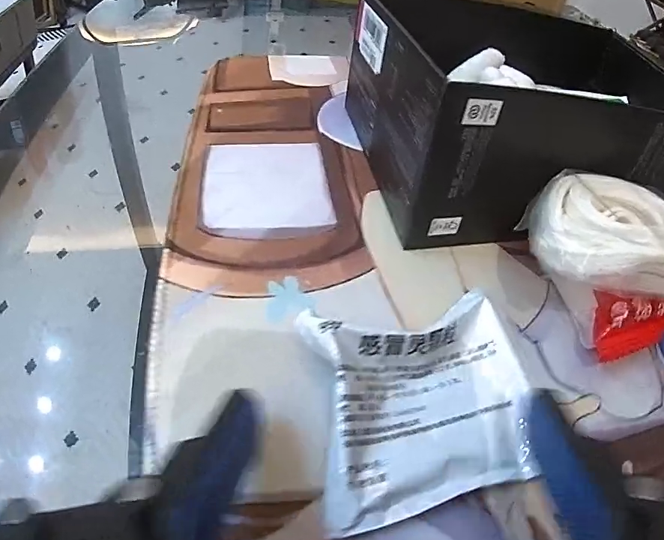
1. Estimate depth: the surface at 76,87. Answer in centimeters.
28.0 cm.
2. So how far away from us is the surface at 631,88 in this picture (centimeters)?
22.7 cm.
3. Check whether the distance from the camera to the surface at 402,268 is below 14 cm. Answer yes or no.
No.
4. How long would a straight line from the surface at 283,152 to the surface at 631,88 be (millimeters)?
216 mm.
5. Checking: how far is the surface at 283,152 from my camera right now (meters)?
0.222 m.
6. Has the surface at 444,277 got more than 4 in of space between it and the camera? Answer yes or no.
Yes.
